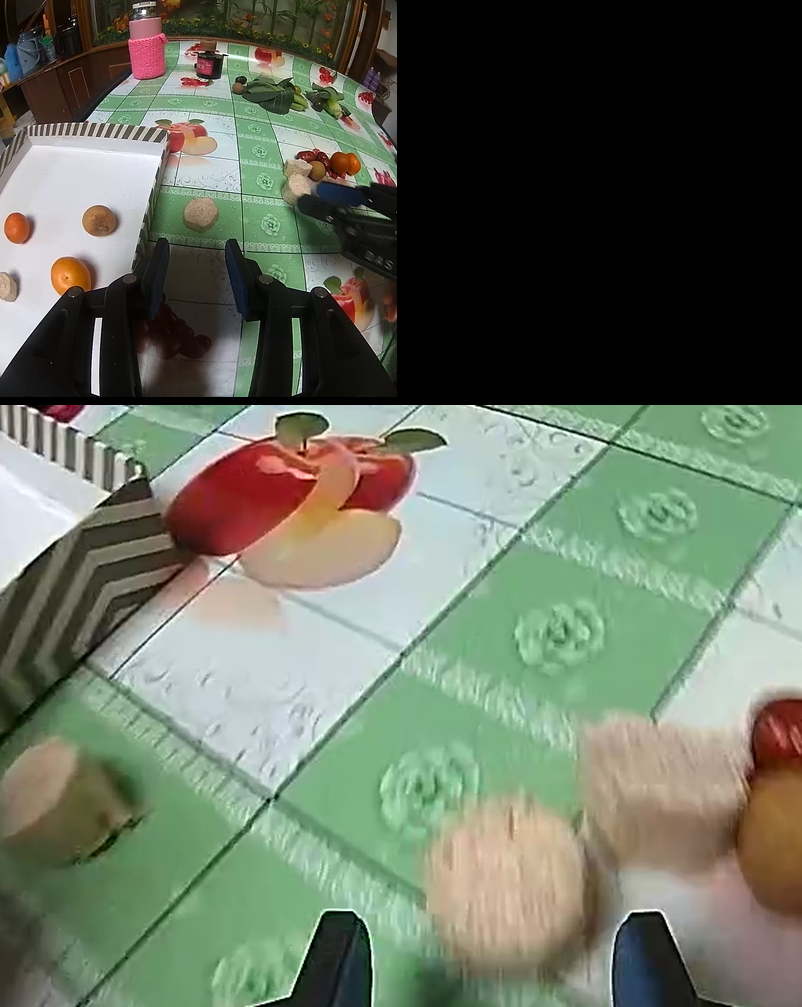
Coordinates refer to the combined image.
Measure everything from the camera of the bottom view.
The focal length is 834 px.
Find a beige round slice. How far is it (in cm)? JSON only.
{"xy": [509, 884], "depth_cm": 13.5}
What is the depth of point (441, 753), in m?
0.177
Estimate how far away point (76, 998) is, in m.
0.151
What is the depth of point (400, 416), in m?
0.263
